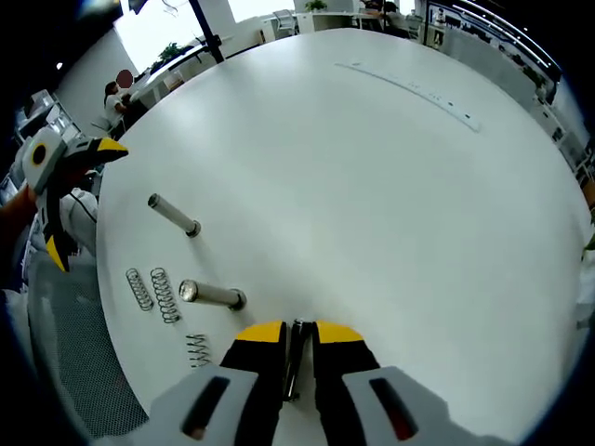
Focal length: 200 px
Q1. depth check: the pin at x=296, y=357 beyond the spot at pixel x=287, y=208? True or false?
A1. false

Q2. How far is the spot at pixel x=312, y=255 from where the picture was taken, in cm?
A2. That's 14.2 centimetres.

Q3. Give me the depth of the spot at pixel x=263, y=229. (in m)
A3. I'd estimate 0.157 metres.

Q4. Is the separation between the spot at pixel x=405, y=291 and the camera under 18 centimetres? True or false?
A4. true

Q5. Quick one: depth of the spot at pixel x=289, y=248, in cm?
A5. Looks like 14.7 centimetres.

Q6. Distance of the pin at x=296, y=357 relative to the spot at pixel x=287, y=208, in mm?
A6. approx 113 millimetres

